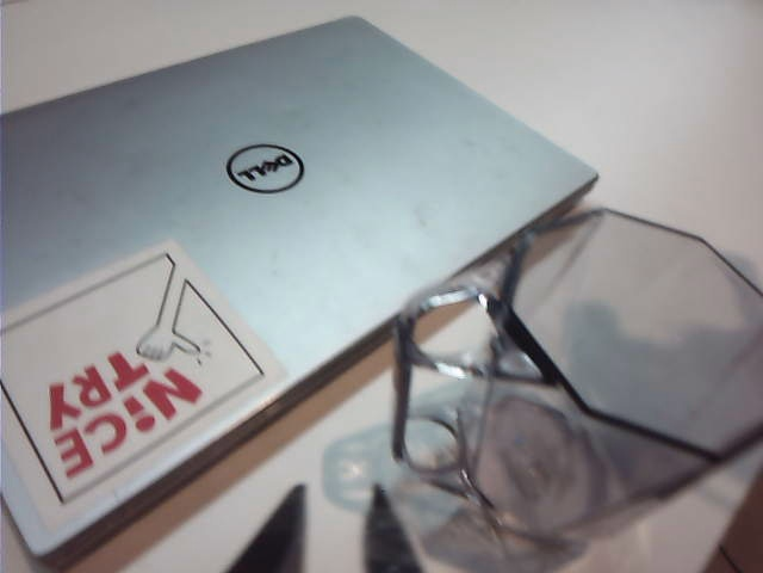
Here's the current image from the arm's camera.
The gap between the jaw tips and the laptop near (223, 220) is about 19.6 cm.
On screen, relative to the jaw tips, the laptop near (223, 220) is higher.
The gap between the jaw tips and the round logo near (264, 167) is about 22.9 cm.
